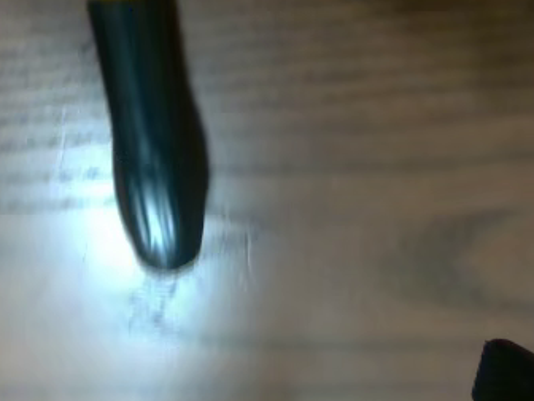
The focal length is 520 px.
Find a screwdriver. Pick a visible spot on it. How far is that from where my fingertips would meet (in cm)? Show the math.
Where the fingertips would meet: pixel (224, 383), depth ≈ 9.5 cm
Screwdriver: pixel (161, 214), depth ≈ 13.5 cm
Ahead = object depth - fingertip depth = 13.5 - 9.5 = 4.0 cm
Right of the fingertips ≈ -1.7 cm
Down from the fingertips ≈ -3.0 cm
Distance = √(ahead² + right² + down²) = √(4.0² + (-1.7)² + (-3.0)²) = 5.3 cm
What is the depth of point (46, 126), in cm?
14.5
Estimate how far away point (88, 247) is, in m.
0.16
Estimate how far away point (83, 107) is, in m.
0.14
